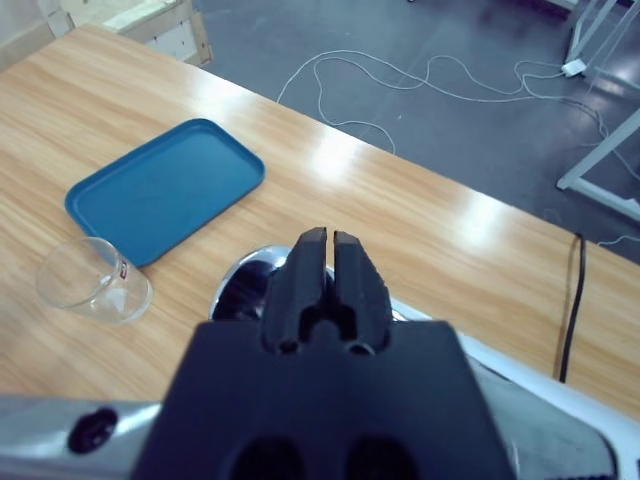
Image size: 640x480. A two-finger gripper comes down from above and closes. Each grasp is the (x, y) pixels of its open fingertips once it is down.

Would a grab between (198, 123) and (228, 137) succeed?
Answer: No

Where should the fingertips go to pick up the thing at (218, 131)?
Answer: [[153, 134], [166, 150]]

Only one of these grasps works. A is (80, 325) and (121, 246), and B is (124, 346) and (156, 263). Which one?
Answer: A

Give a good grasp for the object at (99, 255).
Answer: [[56, 319], [125, 245]]

